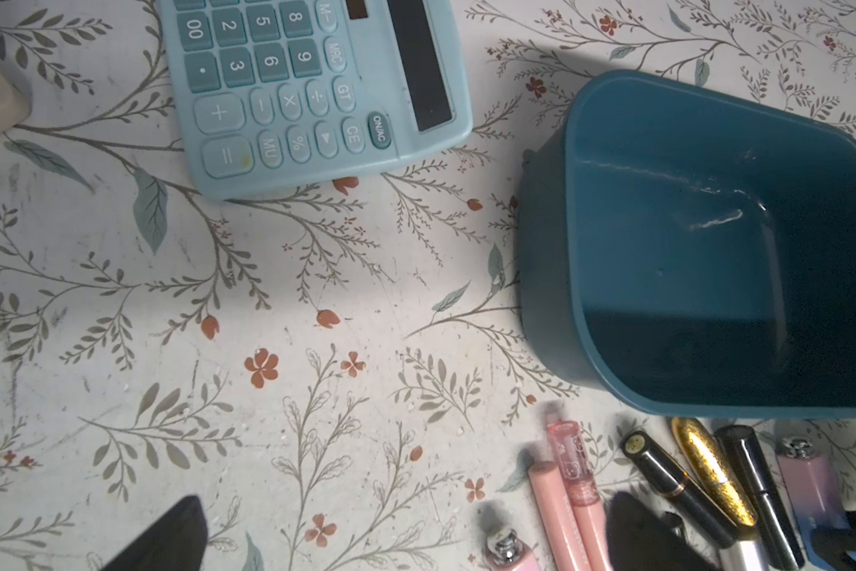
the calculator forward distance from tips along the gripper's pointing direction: 17 cm
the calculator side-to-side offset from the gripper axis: 4 cm to the left
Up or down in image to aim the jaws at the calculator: up
